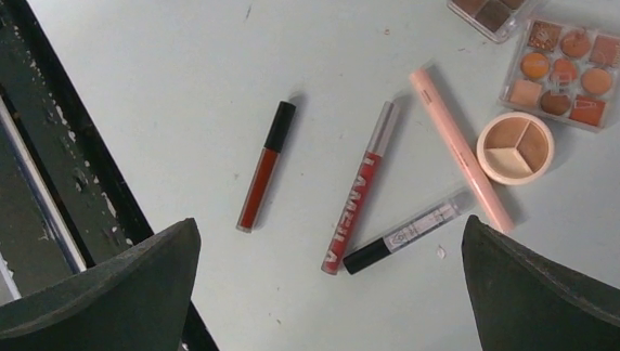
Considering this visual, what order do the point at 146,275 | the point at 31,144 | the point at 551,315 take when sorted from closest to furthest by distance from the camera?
the point at 551,315 < the point at 146,275 < the point at 31,144

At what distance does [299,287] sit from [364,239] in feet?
0.205

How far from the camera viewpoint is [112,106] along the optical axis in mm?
416

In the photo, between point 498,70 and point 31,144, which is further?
point 31,144

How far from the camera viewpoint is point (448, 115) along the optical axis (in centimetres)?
32.5

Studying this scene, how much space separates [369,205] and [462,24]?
0.149m

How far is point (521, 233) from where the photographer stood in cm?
31.5

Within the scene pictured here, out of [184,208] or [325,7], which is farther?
[184,208]

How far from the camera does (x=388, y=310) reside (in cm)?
33.7

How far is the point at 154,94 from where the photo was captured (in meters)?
0.404

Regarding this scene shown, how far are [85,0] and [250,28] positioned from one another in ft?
0.550

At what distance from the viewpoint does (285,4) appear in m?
0.375

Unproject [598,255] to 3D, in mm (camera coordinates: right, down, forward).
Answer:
(193, 53, 301)

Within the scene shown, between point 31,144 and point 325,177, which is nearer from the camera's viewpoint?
point 325,177

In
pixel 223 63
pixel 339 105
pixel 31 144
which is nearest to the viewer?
pixel 339 105

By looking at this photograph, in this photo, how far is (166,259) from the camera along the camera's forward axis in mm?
121

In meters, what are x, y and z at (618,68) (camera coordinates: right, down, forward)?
(0.207, -0.072, 0.301)

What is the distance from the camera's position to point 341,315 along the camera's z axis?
1.138 feet

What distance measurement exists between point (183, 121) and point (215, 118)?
0.029 m

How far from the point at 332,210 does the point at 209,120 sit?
0.127m

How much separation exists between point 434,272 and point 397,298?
0.108ft

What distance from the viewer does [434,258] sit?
1.085 feet

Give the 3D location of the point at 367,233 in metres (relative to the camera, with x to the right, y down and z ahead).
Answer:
(0.043, 0.043, 0.345)
